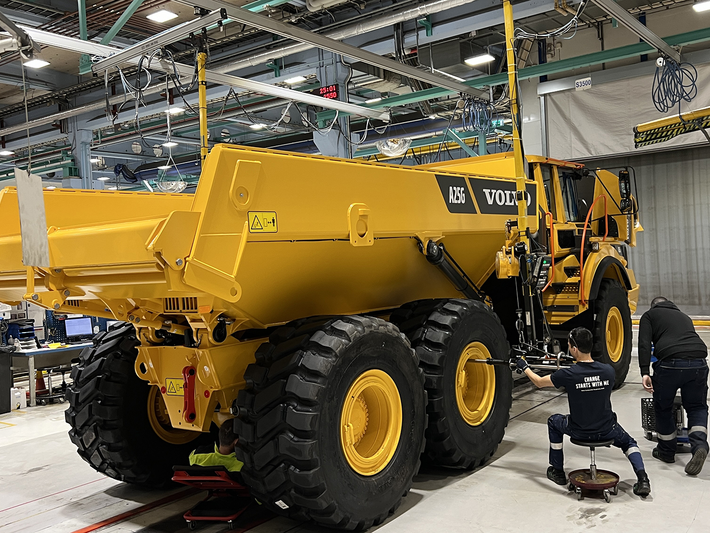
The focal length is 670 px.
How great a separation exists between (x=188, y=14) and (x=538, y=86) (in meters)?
7.96

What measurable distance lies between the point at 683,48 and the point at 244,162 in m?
12.5

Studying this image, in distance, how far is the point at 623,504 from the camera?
4.55 meters

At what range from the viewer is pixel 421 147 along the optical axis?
36.8 ft

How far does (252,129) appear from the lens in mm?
18951

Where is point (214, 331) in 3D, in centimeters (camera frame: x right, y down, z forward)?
(-91, 42, 441)

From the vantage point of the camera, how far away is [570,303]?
24.4ft

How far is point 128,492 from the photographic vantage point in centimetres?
555

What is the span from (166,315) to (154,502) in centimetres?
168

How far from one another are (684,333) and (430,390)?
86.4 inches

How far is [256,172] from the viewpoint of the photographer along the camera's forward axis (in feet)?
13.1

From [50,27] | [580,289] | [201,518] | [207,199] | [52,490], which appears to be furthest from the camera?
[50,27]

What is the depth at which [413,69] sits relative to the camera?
9.30 metres

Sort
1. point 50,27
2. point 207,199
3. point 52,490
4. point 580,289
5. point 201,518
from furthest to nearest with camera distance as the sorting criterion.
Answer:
1. point 50,27
2. point 580,289
3. point 52,490
4. point 201,518
5. point 207,199

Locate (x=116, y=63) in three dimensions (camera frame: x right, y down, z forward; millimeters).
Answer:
(-2670, -2271, 7634)

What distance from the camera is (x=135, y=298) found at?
4.06 m

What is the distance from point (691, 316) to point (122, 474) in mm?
12901

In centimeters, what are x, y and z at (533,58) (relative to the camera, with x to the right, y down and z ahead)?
(419, -487, 1563)

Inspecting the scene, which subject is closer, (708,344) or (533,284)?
(533,284)

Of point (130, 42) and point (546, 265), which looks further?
point (130, 42)

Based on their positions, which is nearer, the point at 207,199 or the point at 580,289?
the point at 207,199

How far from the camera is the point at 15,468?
6589 millimetres

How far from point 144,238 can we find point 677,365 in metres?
4.23
